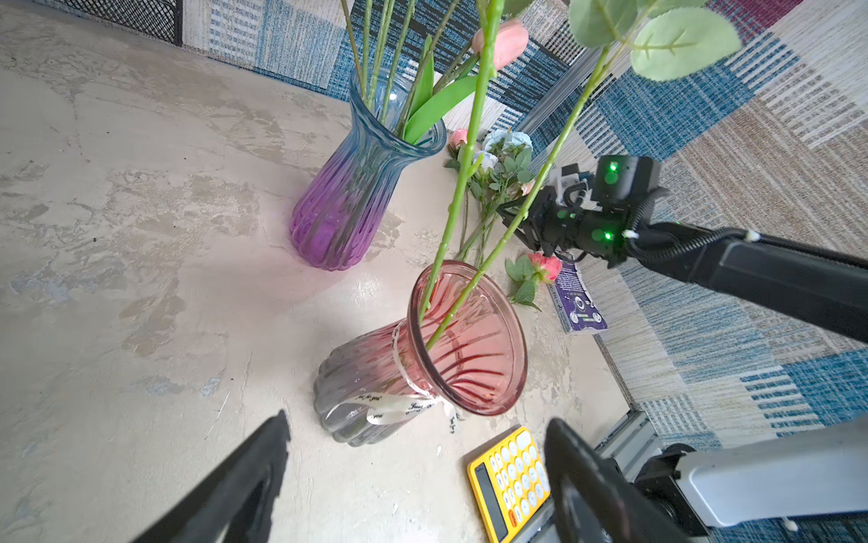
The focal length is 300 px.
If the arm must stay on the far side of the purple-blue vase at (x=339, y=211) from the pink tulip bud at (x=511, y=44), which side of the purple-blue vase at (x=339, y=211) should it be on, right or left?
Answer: Left
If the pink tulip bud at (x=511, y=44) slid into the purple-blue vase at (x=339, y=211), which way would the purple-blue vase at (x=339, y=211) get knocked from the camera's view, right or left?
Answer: Left
